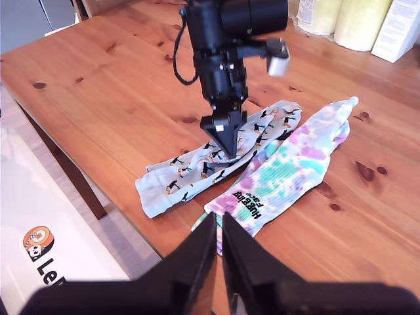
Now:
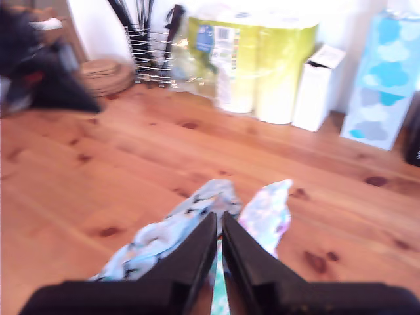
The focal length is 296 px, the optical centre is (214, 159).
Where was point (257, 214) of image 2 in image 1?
[320, 123]
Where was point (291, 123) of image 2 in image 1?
[370, 51]
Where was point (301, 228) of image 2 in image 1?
[358, 144]
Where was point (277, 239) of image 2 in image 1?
[333, 147]
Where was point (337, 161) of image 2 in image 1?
[409, 93]
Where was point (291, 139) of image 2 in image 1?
[366, 67]
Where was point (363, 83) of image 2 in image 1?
out of view
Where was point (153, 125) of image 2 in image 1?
hidden
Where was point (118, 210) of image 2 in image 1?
[197, 105]
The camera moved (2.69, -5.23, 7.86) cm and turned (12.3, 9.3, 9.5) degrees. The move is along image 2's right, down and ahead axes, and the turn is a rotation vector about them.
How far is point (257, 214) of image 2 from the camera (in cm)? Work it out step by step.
Same point in image 1: (320, 123)
Lens distortion: small
Corrected for the turn = (320, 123) rotated by (-12.3, -9.3, -9.5) degrees = (266, 175)
Disparity in y = 175 - 214 = -39 px
Pixels from centre = 175 - 159 = 16 px
Depth = (focal length × move down - pixels from centre × move ahead) / disparity = (296 × (-5.23) - 16 × 7.86) / (-39) = (-1548.08 - 125.76) / (-39) = -1673.84 / (-39) = 42.9 cm
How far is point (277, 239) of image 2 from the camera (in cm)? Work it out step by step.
Same point in image 1: (333, 147)
Lens distortion: small
Corrected for the turn = (333, 147) rotated by (-12.3, -9.3, -9.5) degrees = (283, 195)
Disparity in y = 195 - 239 = -44 px
Pixels from centre = 195 - 159 = 36 px
Depth = (focal length × move down - pixels from centre × move ahead) / disparity = (296 × (-5.23) - 36 × 7.86) / (-44) = (-1548.08 - 282.96) / (-44) = -1831.04 / (-44) = 41.6 cm
